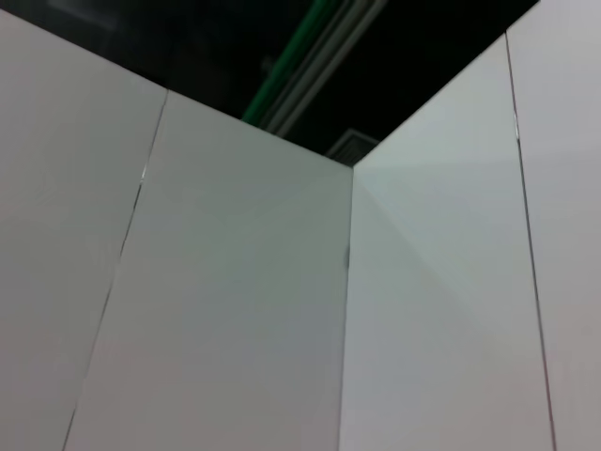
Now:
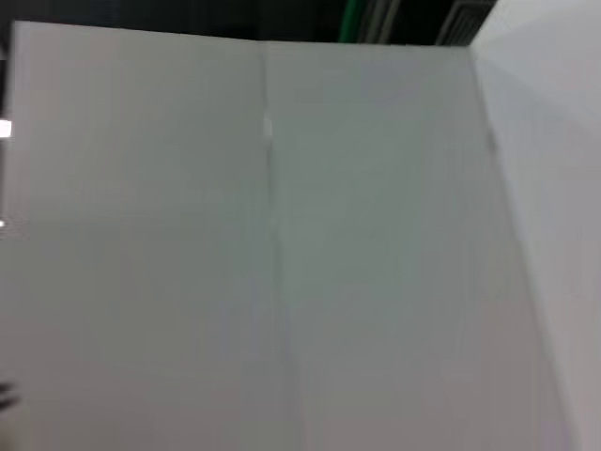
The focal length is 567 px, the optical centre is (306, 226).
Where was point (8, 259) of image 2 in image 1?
out of view
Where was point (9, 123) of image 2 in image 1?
out of view
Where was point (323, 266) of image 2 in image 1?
[155, 325]
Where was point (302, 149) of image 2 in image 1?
[174, 203]
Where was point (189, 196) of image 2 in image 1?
[36, 209]
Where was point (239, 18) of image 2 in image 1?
[152, 65]
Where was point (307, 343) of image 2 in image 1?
[109, 402]
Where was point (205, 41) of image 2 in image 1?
[112, 68]
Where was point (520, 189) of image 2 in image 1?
[361, 307]
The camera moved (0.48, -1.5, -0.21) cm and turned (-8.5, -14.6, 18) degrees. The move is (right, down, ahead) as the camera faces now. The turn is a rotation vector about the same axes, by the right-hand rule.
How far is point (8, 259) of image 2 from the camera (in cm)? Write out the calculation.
Same point in image 1: out of view, so can't triangulate
Depth by eye ≈ 74.7 cm
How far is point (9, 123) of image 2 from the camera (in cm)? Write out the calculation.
Same point in image 1: out of view, so can't triangulate
Depth by eye ≈ 80.2 cm
